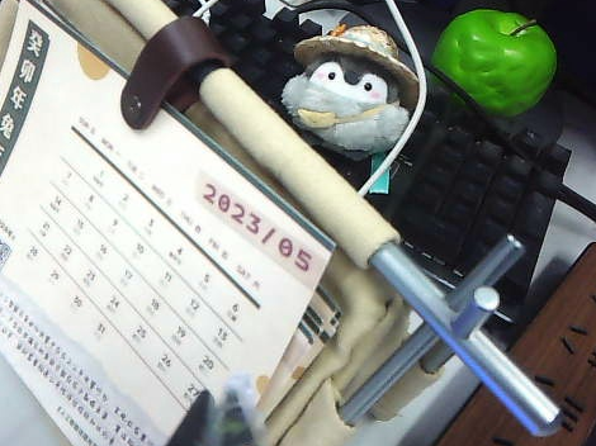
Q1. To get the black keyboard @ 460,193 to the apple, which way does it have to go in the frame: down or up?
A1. up

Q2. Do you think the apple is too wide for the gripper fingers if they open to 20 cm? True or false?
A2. false

